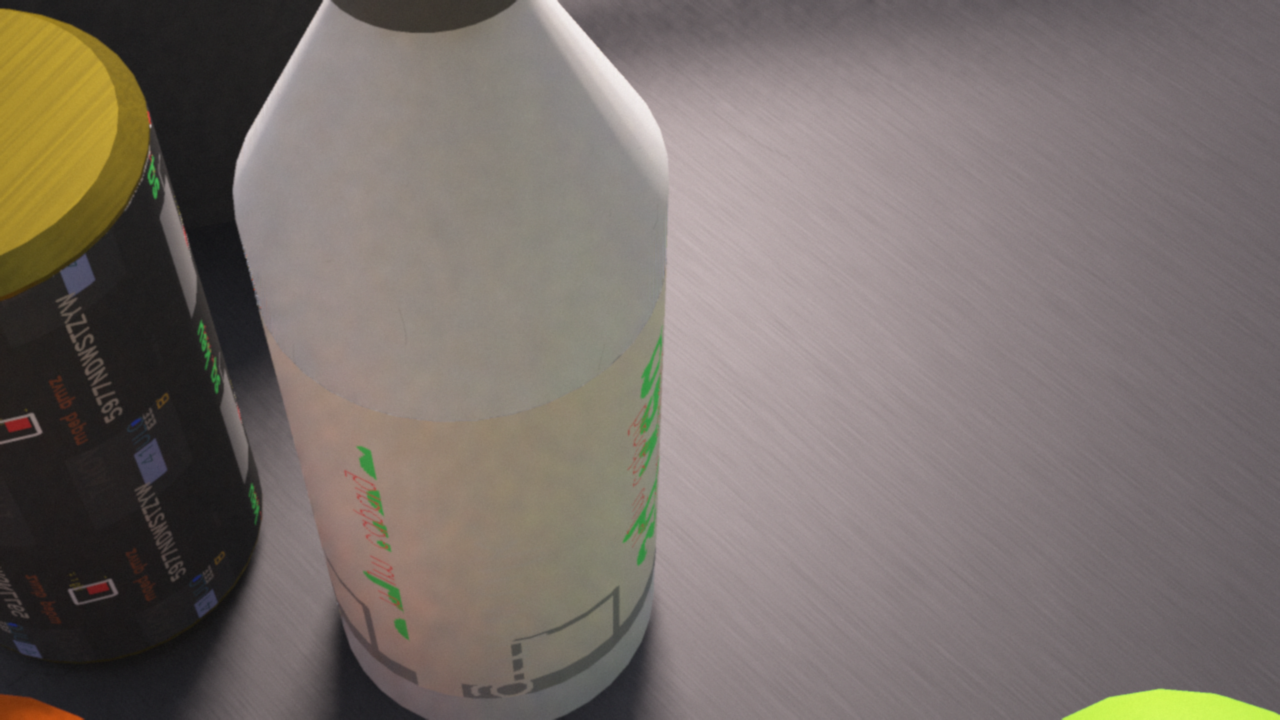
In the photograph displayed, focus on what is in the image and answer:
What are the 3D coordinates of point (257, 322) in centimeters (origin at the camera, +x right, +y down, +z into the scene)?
(-8.8, -0.9, 41.1)

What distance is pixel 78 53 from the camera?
11.42 inches

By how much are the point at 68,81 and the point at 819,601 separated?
0.181 m

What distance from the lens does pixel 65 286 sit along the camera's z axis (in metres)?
0.273

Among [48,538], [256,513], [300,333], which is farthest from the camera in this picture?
[256,513]

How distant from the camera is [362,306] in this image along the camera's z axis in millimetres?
247

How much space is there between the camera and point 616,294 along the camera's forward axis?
0.844ft

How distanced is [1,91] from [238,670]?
0.430 feet

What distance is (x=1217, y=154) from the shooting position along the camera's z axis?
1.460 ft

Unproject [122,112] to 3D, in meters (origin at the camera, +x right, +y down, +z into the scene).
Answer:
(-0.082, -0.039, 0.283)

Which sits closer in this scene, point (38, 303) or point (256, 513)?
point (38, 303)

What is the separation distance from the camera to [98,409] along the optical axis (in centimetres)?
29.6

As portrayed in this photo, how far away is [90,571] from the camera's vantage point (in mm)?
329

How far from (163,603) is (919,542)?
0.156 metres

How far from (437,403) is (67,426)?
0.244ft

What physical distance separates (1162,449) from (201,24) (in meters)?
0.228

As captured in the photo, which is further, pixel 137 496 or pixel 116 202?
pixel 137 496

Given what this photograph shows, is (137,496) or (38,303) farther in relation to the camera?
(137,496)

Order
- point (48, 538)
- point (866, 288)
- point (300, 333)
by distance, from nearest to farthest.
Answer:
point (300, 333)
point (48, 538)
point (866, 288)

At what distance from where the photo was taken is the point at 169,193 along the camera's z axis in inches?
11.76

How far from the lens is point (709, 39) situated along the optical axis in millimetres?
467

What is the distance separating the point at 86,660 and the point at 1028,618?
0.627ft

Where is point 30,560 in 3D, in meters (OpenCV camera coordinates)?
(-0.110, 0.036, 0.322)
